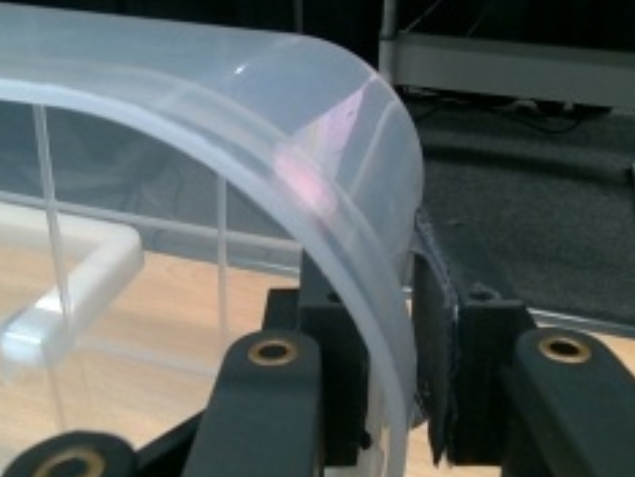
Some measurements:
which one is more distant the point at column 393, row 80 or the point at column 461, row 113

point at column 461, row 113

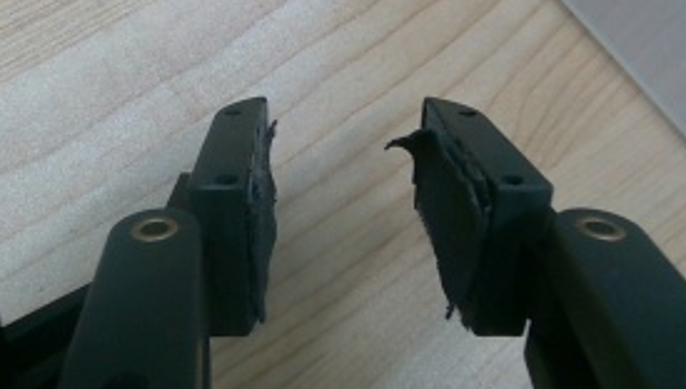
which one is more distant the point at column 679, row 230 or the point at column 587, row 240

point at column 679, row 230

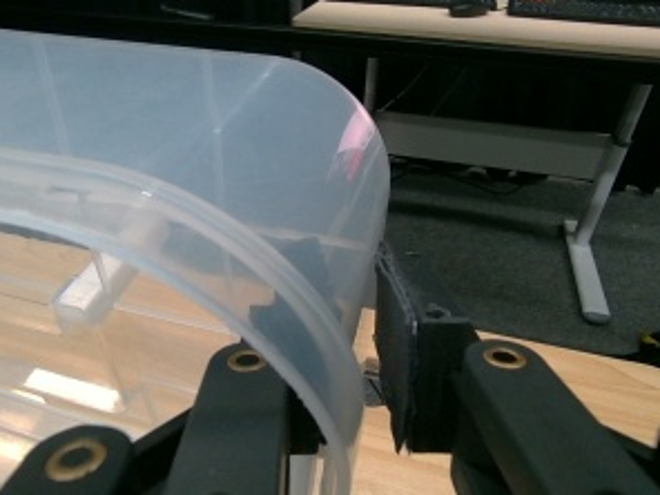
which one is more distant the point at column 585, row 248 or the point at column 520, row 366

point at column 585, row 248

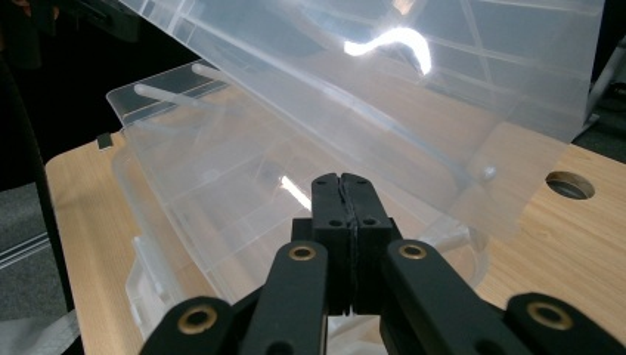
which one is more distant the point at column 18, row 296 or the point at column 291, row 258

point at column 18, row 296

